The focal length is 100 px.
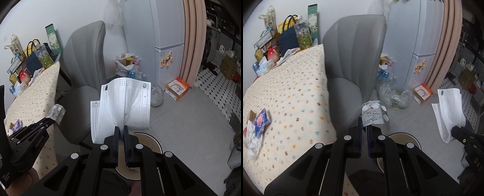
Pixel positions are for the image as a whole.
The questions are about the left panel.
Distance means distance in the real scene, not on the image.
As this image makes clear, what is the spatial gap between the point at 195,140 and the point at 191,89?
70.9 centimetres

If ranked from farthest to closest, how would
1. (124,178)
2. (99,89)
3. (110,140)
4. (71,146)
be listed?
(71,146) > (99,89) > (124,178) > (110,140)

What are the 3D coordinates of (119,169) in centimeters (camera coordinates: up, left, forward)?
(-35.5, 0.3, 38.3)

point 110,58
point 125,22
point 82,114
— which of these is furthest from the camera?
point 110,58

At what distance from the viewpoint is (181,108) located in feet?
2.985

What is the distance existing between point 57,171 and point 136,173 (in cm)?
58.4

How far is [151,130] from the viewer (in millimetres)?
843

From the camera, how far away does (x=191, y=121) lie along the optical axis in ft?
2.595

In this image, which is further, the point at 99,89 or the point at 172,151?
the point at 172,151

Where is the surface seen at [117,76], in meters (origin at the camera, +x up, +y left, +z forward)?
(0.301, 0.045, 1.298)

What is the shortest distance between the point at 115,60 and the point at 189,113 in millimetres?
1061

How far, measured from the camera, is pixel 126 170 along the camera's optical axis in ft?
1.458

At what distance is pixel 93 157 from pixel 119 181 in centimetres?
34.1

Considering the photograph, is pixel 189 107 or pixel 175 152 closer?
pixel 175 152

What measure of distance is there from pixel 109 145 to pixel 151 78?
3.362 ft

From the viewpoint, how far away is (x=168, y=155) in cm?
5.9

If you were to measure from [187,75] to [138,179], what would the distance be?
119.1 cm

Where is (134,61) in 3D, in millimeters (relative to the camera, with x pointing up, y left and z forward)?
(427, -160, 1048)

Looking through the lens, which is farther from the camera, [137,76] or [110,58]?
[110,58]

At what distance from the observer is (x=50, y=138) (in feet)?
0.640

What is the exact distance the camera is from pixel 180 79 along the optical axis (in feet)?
3.426

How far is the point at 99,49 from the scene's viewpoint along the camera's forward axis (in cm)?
37.9

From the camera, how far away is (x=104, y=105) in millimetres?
145
